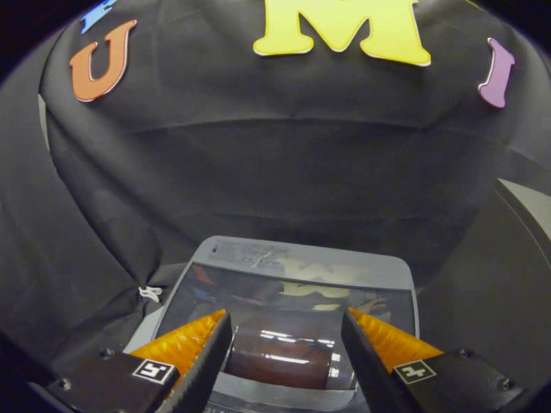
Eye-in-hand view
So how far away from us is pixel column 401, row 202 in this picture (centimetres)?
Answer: Roughly 55.8 centimeters.
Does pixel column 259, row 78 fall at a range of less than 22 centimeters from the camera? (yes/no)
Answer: No.
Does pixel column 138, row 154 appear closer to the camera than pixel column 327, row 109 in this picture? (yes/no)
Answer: No.
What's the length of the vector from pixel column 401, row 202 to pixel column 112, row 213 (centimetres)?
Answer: About 100.1 centimeters, straight-line.
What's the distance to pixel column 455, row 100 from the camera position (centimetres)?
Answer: Estimated at 33.6 centimeters.
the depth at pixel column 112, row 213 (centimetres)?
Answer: Looks like 71.7 centimeters.
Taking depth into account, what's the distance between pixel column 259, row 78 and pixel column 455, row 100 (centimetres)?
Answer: 44.8 centimeters or so.
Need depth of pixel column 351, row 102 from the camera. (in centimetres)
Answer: Pixel column 351, row 102 sits about 40.9 centimeters away.
